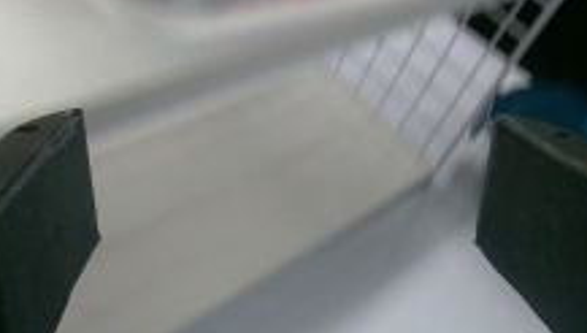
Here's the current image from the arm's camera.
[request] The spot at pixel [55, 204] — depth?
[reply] 90 millimetres
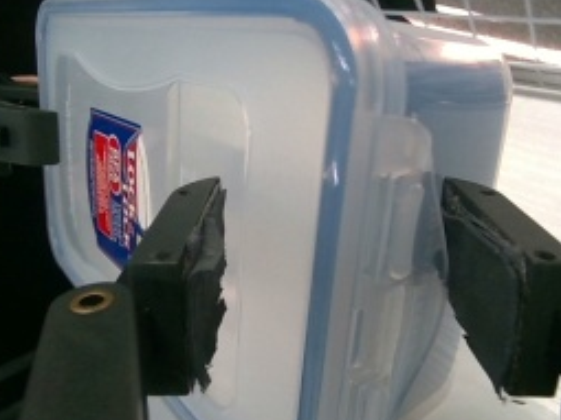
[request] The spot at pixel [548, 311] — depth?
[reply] 71 millimetres
